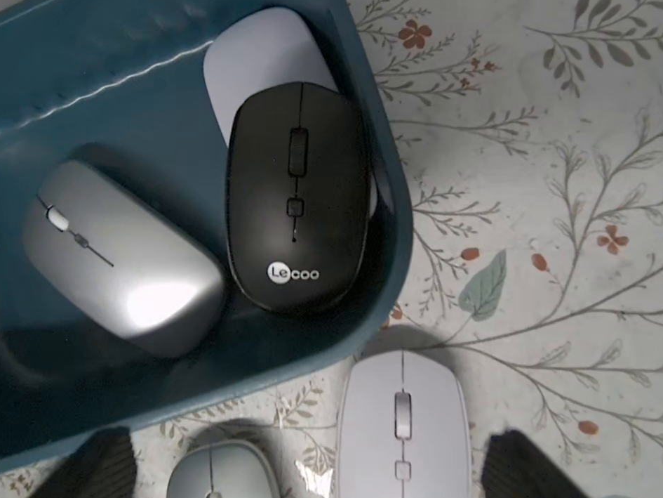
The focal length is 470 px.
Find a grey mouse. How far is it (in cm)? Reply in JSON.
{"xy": [120, 262], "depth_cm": 22.1}
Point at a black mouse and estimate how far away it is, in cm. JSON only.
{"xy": [298, 168], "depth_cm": 17.9}
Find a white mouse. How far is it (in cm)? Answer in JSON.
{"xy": [400, 470], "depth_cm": 20.0}
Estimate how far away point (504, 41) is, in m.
0.227
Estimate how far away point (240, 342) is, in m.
0.221
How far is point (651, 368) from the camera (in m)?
0.211
